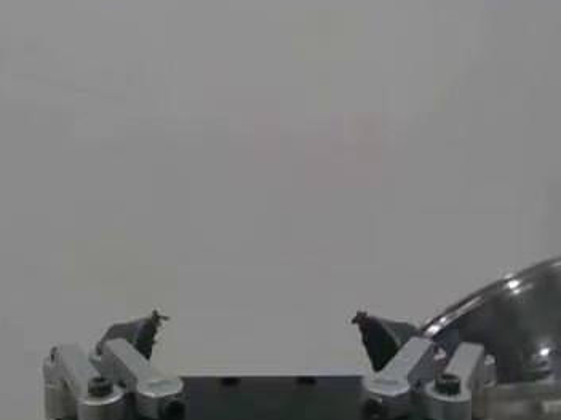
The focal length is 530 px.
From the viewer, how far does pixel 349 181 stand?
71.0 cm

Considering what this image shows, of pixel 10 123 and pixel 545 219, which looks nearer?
pixel 10 123

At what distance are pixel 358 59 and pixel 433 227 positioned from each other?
248 millimetres

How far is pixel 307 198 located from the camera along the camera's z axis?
2.275 feet

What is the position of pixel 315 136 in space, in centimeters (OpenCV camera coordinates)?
(4.4, -9.6, 69.7)

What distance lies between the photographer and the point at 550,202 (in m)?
0.781

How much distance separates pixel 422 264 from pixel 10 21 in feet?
1.982

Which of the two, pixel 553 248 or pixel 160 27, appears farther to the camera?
pixel 553 248

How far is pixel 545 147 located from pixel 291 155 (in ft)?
1.248

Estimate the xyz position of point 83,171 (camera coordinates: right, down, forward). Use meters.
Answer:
(-0.239, -0.046, 0.617)

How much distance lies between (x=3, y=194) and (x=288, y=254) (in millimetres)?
356

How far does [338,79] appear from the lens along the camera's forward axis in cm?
70.3

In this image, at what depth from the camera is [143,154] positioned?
636 mm

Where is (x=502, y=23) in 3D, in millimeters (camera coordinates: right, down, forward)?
(317, -269, 781)

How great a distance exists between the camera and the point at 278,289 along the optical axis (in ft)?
2.224

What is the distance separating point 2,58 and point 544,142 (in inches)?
29.04

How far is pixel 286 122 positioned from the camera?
68.5cm

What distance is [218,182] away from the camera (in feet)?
2.165

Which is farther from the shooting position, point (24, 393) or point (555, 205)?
point (555, 205)

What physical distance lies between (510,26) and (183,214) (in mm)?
547

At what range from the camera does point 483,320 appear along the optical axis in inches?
19.55
